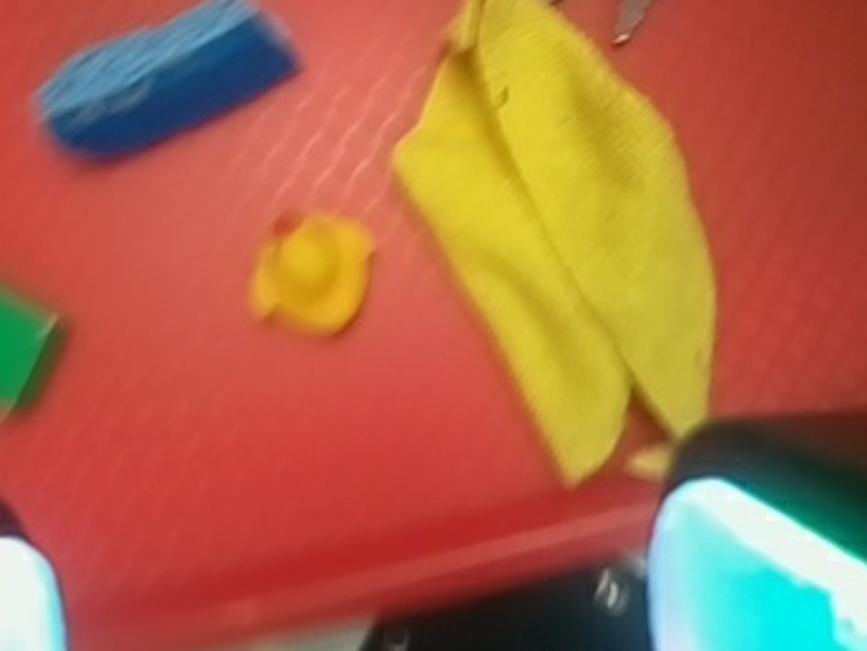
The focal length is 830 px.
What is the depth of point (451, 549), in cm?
22.6
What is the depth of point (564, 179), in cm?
22.1
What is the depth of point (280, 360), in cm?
24.4
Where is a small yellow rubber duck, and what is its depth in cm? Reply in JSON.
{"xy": [312, 275], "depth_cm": 22.9}
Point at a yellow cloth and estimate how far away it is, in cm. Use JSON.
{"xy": [541, 169], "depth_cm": 22.3}
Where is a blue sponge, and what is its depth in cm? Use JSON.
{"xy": [149, 86], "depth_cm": 23.0}
